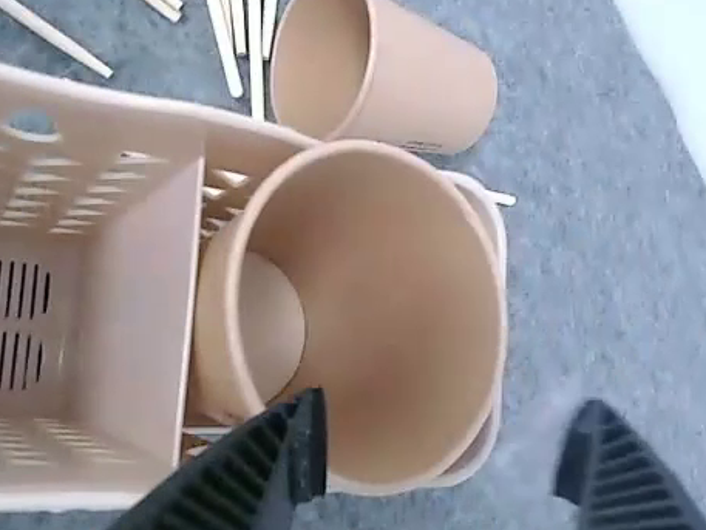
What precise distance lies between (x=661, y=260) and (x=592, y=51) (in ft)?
0.518

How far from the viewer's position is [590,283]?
46.3cm

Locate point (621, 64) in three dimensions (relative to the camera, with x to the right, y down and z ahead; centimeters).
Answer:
(19.5, -14.5, 51.4)

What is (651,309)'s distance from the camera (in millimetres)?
498

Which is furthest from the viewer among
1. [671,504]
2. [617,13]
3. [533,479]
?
[617,13]

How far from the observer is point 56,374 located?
27.0 cm

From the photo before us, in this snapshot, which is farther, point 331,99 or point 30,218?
point 331,99

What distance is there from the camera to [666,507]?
0.320ft

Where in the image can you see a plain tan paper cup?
(368, 319)

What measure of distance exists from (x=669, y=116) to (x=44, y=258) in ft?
1.521

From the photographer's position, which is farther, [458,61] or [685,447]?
[685,447]

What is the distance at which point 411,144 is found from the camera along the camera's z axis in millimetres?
352

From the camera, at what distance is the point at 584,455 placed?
111 mm

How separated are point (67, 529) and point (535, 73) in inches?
14.56

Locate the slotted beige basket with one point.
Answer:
(30, 180)

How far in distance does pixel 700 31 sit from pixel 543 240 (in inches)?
7.83

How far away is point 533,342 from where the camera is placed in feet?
1.394

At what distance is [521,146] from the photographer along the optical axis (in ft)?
1.437

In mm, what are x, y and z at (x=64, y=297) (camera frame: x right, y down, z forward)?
(-112, 13, 275)
